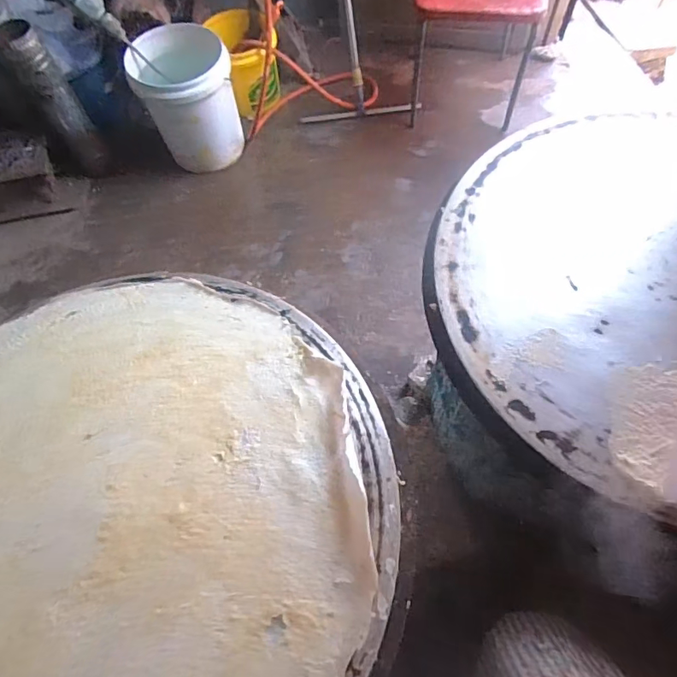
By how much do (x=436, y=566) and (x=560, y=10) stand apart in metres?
2.10

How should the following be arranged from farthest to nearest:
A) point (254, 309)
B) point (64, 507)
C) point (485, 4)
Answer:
1. point (485, 4)
2. point (254, 309)
3. point (64, 507)

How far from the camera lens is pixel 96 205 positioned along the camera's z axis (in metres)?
1.79

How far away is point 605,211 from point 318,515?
0.57m

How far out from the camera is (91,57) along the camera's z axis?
166.3cm

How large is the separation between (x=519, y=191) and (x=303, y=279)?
94.4cm

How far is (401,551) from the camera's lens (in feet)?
1.75

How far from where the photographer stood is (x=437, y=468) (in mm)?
1122

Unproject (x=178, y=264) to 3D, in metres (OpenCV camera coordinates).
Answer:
(-0.531, -0.246, 1.617)

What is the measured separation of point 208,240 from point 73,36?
94.3 cm

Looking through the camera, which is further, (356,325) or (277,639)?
(356,325)

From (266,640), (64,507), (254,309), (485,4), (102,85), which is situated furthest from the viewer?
(102,85)

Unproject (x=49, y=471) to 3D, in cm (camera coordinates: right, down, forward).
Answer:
(-33.4, 15.3, 57.3)

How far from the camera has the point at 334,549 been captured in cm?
52.7

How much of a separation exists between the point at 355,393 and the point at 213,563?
241 millimetres

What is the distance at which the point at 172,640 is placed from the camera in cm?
49.5

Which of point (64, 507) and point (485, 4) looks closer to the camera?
point (64, 507)

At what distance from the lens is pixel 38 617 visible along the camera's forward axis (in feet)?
1.67

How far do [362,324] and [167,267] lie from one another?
0.69 meters

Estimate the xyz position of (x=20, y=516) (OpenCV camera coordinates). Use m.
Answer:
(-0.352, 0.197, 0.552)

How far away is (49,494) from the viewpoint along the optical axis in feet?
1.84

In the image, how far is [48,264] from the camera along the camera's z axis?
1663 mm
